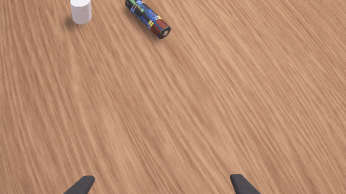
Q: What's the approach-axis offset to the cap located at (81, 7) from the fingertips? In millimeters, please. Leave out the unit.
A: 152
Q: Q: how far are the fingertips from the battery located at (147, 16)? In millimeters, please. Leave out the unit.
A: 204
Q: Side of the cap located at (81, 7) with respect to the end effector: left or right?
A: left
